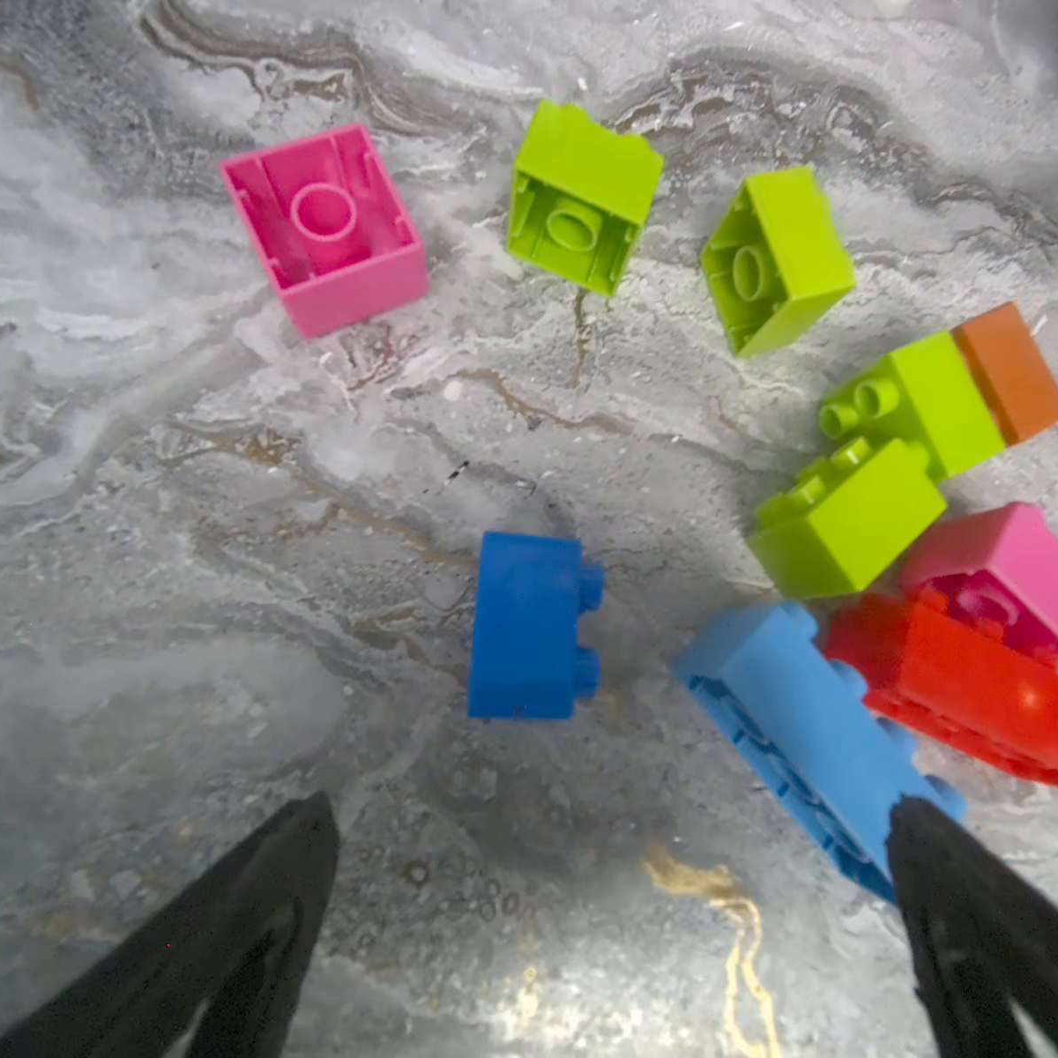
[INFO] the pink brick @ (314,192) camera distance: 12.9 cm
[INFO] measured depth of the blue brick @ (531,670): 10.9 cm
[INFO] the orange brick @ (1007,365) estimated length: 3.1 cm
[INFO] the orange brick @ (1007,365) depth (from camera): 15.0 cm
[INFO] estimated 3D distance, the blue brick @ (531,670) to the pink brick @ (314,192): 10.6 cm
